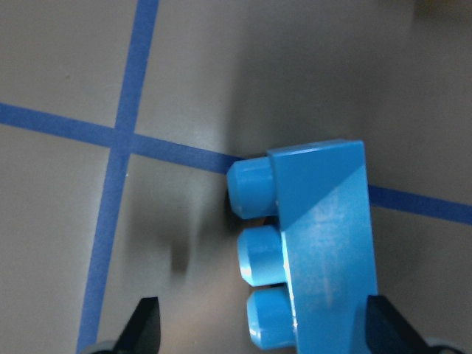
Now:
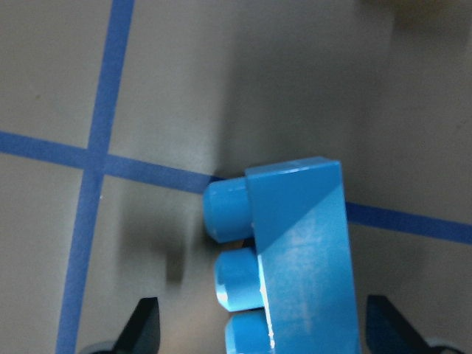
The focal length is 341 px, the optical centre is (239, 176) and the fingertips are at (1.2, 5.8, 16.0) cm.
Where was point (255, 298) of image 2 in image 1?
[278, 273]
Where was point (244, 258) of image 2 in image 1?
[267, 234]
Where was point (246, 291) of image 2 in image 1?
[269, 267]
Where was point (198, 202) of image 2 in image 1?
[221, 181]
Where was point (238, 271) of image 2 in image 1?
[262, 246]
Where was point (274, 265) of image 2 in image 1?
[298, 240]
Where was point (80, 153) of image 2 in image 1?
[107, 132]
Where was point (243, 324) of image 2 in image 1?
[265, 298]
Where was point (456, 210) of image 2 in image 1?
out of view
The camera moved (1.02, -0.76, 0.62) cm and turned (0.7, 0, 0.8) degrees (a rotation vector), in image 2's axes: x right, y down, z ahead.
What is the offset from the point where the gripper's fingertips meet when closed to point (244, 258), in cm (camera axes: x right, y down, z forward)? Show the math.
In image 1: (267, 234)
Lens distortion: small
Corrected for the turn = (267, 234) rotated by (-0.7, 0, -0.8) degrees = (268, 238)
Shift in x = 268 - 244 = 24 px
Pixels from centre = 268 - 239 = 29 px
Depth = (focal length * move right - pixels from centre * move ahead) / shift = (341 * 1.02 - 29 * 0.62) / 24 = (347.82 - 17.98) / 24 = 329.84 / 24 = 13.7 cm
Right of the camera = (x - centre x) * depth / focal length = (244 - 239) * 13.7 / 341 = 0.2 cm
Down from the camera = (y - centre y) * depth / focal length = (258 - 176) * 13.7 / 341 = 3.3 cm
Offset = (right, down, depth) - fingertips = (0.2, 3.3, 13.7) - (1.2, 5.8, 16.0) = (-1.0, -2.5, -2.3) cm
Would the fingertips close on that exact spot? no
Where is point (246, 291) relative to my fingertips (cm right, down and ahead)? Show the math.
In image 1: (269, 267)
Lens distortion: small
Corrected for the turn = (269, 267) rotated by (-0.7, 0, -0.8) degrees = (270, 271)
Shift in x = 270 - 246 = 24 px
Pixels from centre = 270 - 239 = 31 px
Depth = (focal length * move right - pixels from centre * move ahead) / shift = (341 * 1.02 - 31 * 0.62) / 24 = (347.82 - 19.22) / 24 = 328.6 / 24 = 13.7 cm
Right of the camera = (x - centre x) * depth / focal length = (246 - 239) * 13.7 / 341 = 0.3 cm
Down from the camera = (y - centre y) * depth / focal length = (291 - 176) * 13.7 / 341 = 4.6 cm
Offset = (right, down, depth) - fingertips = (0.3, 4.6, 13.7) - (1.2, 5.8, 16.0) = (-0.9, -1.2, -2.3) cm
Would the fingertips close on that exact spot? maybe
